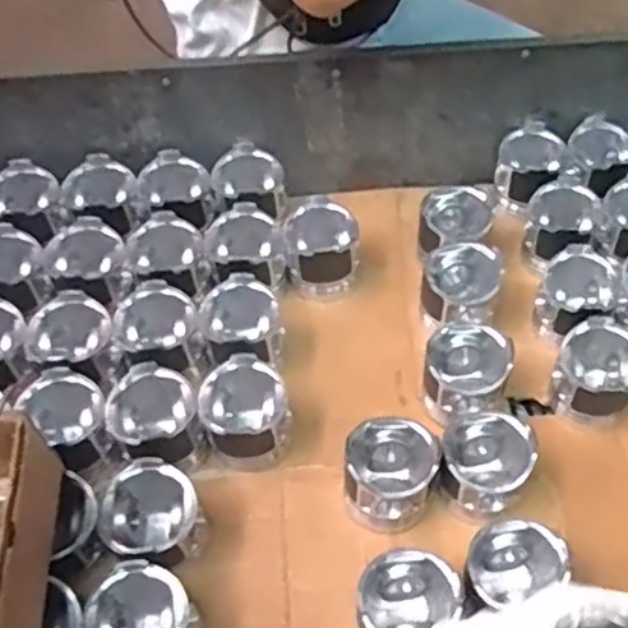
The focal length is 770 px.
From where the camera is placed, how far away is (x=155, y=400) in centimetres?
76.5

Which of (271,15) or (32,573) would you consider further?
(271,15)

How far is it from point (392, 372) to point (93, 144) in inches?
17.21

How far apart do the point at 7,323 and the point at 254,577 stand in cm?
36.3

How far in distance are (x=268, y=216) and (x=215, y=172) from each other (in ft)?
0.301

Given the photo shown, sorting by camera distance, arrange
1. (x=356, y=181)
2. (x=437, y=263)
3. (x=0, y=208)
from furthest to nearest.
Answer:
(x=356, y=181)
(x=0, y=208)
(x=437, y=263)

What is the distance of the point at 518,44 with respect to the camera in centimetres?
82.3

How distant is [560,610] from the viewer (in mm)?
322

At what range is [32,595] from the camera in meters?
0.575

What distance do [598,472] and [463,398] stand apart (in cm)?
15.3

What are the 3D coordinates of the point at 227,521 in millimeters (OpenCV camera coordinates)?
(-81, 196, 722)

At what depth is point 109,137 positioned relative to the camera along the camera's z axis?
92.9 centimetres

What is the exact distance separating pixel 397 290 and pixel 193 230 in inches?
9.22

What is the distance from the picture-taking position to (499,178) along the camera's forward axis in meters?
0.902

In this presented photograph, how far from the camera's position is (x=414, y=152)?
3.120ft

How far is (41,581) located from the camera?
1.959 feet

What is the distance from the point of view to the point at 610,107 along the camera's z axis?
0.886 m

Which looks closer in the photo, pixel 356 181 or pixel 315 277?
pixel 315 277

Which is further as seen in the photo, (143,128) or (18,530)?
(143,128)

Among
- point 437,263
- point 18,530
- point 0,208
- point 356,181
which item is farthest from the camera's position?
point 356,181

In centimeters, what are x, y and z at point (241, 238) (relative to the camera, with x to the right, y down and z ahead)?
(-7.9, -8.4, 88.0)

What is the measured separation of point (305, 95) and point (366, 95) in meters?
0.068

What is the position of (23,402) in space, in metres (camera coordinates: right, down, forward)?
(-0.268, 0.084, 0.741)
